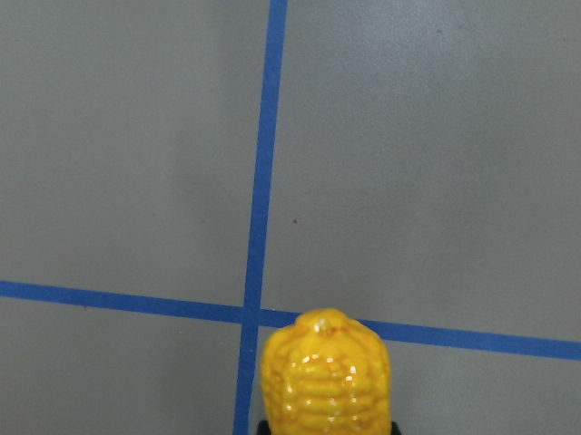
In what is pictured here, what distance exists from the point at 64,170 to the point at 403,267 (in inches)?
8.21

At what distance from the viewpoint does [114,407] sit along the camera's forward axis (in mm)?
254

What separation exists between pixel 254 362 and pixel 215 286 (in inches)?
1.96

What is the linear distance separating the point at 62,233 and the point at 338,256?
0.167 m

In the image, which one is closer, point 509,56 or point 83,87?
point 509,56

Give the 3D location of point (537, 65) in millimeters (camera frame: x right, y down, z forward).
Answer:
(132, -81, 223)

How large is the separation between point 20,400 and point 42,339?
4.2 cm

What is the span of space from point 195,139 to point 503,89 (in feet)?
0.567

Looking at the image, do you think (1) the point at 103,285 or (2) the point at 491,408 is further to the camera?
(1) the point at 103,285

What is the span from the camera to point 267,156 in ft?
0.788

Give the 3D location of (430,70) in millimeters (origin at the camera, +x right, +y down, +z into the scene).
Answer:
(77, -80, 229)

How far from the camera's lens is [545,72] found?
0.731 feet

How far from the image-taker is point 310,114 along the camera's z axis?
237mm

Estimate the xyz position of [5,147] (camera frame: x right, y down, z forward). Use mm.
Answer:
(-176, -43, 257)

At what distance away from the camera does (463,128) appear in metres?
0.228

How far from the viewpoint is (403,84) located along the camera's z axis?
231 mm

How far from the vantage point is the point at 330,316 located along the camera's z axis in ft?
0.544

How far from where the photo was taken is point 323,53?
235 millimetres

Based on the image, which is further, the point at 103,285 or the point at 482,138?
the point at 103,285

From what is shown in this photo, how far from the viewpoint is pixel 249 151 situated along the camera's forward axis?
0.241 metres

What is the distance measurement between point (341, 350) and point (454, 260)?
0.106 meters
